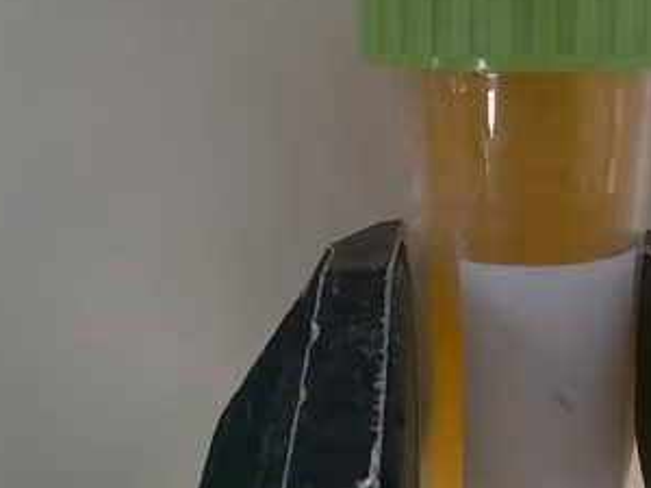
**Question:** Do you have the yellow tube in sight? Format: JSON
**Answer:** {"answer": true}

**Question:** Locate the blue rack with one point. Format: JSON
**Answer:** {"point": null}

